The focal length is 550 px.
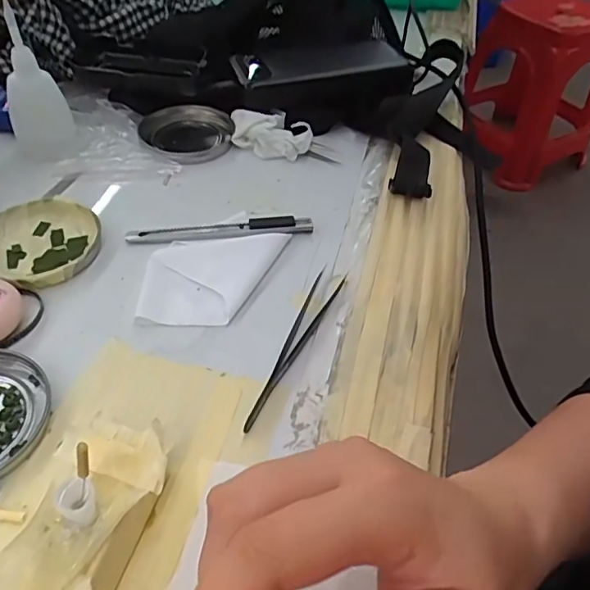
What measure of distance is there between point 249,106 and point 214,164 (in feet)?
0.217

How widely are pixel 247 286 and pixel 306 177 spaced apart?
132mm

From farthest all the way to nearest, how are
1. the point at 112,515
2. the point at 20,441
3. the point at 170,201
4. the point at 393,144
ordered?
the point at 393,144, the point at 170,201, the point at 20,441, the point at 112,515

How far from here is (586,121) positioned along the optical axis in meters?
1.919

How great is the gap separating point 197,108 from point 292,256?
0.193 meters

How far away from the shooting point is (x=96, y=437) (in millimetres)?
240

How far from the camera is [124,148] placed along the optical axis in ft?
1.462

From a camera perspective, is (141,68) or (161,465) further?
(141,68)

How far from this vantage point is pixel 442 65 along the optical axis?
1.927ft

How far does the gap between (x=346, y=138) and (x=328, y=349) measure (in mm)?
234

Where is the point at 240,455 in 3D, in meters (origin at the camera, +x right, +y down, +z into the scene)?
(-0.027, 0.079, 0.271)

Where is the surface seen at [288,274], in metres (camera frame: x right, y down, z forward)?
(-0.004, -0.014, 0.358)

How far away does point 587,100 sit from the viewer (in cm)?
183.1

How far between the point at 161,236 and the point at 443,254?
19.3 centimetres

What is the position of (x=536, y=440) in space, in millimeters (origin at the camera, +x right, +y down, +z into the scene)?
(127, 76, 290)

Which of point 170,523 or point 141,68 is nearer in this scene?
point 170,523

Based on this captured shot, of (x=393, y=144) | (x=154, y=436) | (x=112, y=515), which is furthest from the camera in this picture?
(x=393, y=144)

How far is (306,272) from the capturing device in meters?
0.361

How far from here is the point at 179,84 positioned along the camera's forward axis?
1.506ft

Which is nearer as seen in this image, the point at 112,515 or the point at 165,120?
the point at 112,515

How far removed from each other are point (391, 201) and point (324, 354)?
5.63 inches

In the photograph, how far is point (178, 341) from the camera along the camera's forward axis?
1.050ft

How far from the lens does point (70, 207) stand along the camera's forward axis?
0.386m
